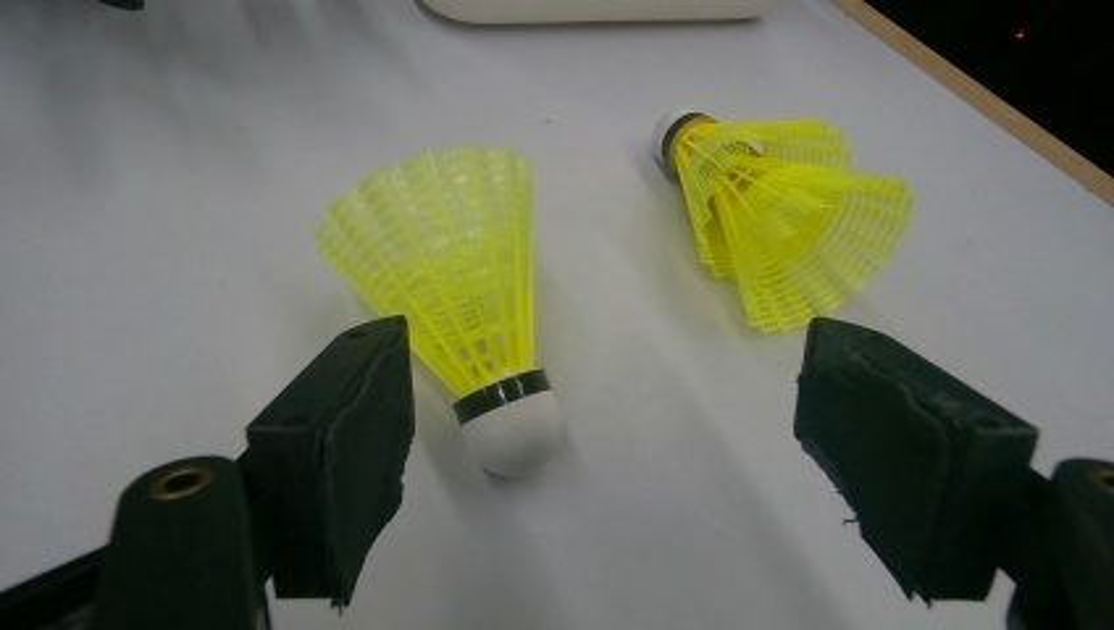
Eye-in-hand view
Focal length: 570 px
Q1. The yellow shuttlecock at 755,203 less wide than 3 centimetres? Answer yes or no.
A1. no

